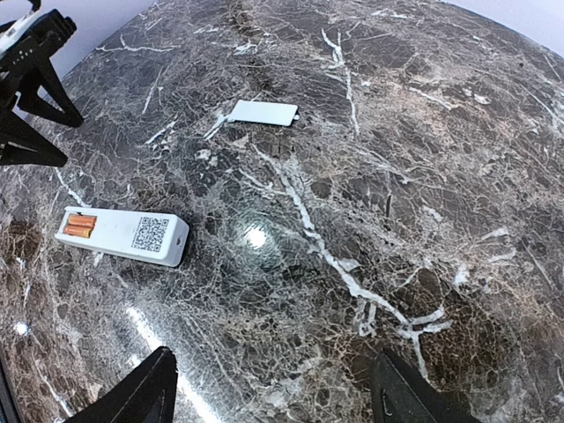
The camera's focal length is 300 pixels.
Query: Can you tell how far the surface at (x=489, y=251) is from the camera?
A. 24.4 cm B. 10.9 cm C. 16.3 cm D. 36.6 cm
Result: C
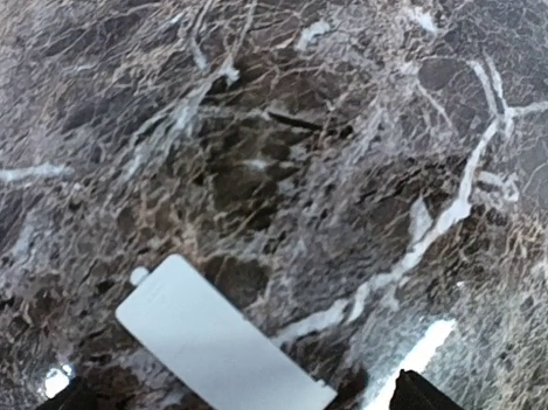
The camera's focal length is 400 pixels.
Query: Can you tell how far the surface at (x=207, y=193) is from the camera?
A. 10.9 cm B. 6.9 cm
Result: A
